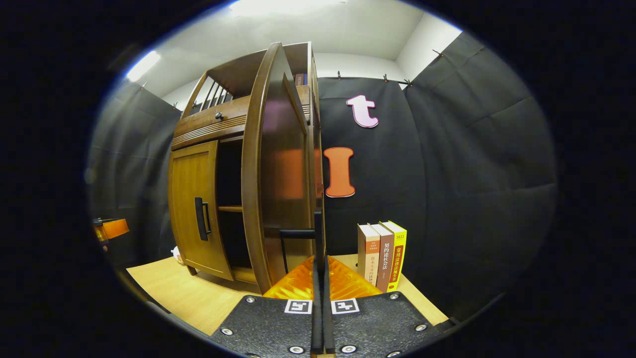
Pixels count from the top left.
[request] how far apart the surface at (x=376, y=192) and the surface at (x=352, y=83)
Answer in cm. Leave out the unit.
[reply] 87.3
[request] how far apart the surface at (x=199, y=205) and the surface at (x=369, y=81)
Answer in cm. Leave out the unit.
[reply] 129.2
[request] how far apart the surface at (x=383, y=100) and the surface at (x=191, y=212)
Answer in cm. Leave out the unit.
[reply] 123.8
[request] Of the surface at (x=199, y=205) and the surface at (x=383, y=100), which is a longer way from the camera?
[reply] surface at (x=383, y=100)
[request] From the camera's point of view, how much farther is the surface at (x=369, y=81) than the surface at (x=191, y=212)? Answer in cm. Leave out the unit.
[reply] 52.8
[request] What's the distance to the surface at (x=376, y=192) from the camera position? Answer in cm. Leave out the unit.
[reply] 82.3
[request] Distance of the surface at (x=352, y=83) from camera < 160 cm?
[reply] yes
